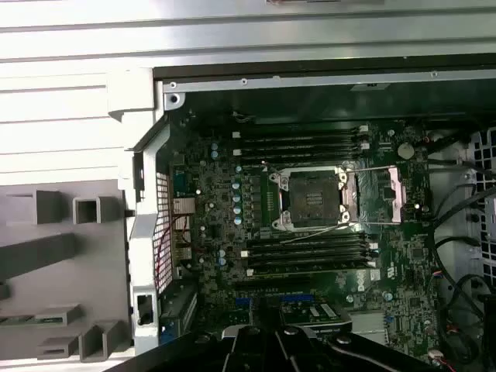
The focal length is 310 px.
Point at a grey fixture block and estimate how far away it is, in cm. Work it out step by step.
Position in the image: (102, 339)
Edge pixels: (79, 343), (126, 339)
Span in pixels = sqrt((126 - 79)**2 + (343 - 339)**2) = 47 px
Real span ~ 5.4 cm
Depth = focal length * real span / span in pixels = 310 * 5.4 / 47 = 35.6 cm
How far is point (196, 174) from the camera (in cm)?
36.2
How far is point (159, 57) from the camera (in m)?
0.39
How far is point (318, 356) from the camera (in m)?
0.10
